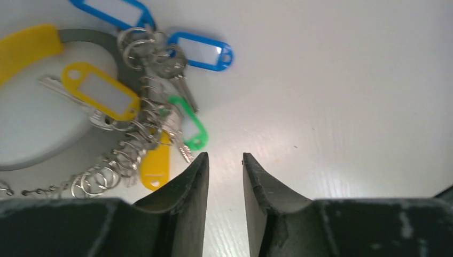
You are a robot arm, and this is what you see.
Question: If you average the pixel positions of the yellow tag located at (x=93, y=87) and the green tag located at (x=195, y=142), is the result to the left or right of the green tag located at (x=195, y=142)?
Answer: left

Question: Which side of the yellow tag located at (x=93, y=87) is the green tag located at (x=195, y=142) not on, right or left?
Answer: left

